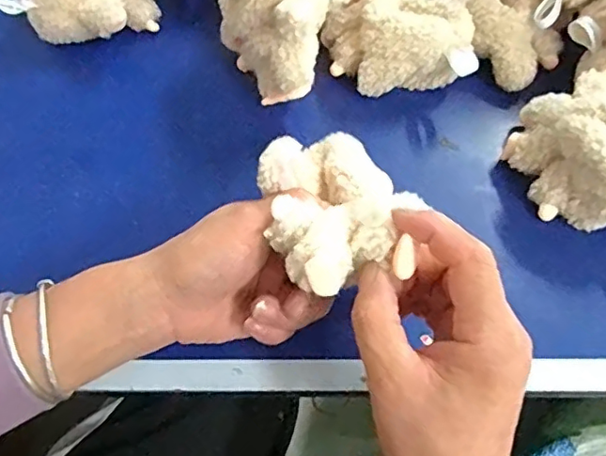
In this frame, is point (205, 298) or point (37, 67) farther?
point (37, 67)

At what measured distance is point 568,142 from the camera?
1.238 feet

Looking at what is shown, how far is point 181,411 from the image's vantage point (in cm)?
42.2

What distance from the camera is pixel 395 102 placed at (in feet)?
1.501

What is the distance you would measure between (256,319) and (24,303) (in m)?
0.132

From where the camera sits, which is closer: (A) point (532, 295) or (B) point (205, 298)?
(B) point (205, 298)

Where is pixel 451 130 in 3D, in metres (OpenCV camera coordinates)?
(0.115, -0.076, 0.447)

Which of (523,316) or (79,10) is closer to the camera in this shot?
(523,316)

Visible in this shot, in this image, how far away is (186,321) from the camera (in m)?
0.320

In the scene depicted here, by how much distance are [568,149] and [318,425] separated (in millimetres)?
599

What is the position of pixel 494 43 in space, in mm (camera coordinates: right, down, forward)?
(150, -144, 448)

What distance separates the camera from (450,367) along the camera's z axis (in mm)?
255

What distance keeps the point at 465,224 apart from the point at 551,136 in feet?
0.272

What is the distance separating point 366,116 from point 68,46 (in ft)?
0.858

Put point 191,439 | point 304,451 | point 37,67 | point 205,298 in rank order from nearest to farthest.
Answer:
point 205,298 → point 191,439 → point 37,67 → point 304,451

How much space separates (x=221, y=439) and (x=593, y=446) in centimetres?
39.2

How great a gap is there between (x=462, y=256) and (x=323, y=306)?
97 millimetres

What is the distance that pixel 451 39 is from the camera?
422mm

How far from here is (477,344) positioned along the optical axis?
24.9 centimetres

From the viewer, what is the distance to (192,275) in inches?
11.84

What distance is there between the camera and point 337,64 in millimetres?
455

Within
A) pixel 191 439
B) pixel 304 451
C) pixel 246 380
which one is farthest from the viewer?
pixel 304 451

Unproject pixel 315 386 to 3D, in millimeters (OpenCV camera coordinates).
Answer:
(7, 97, 357)
